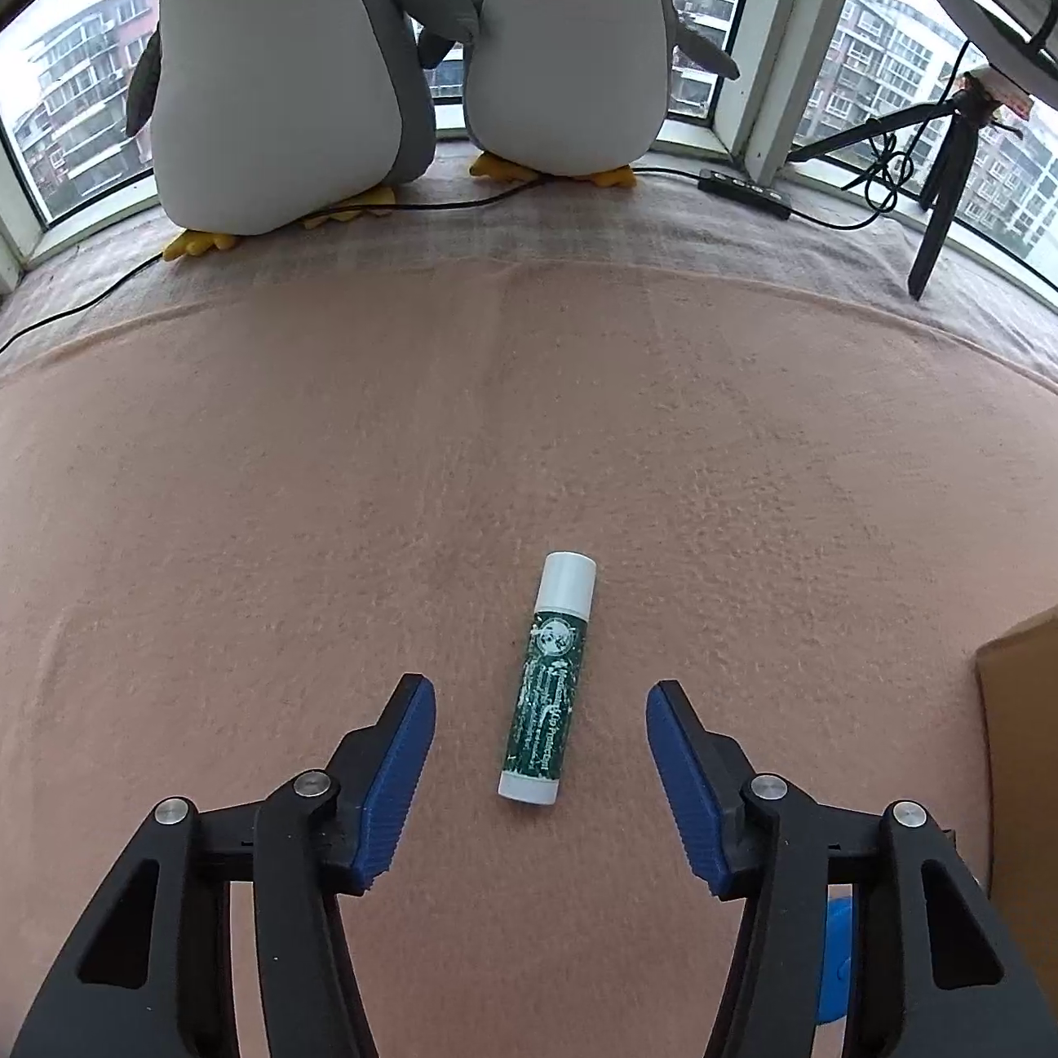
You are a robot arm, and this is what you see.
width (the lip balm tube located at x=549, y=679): 0.6 inches.
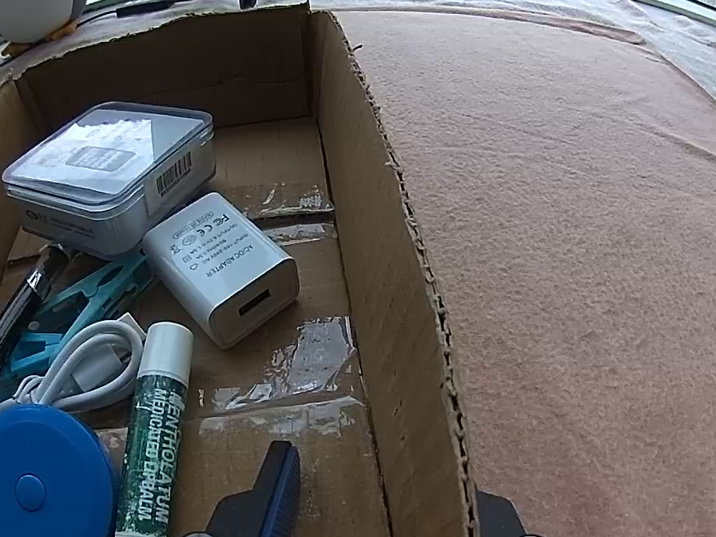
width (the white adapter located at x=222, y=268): 1.4 inches.
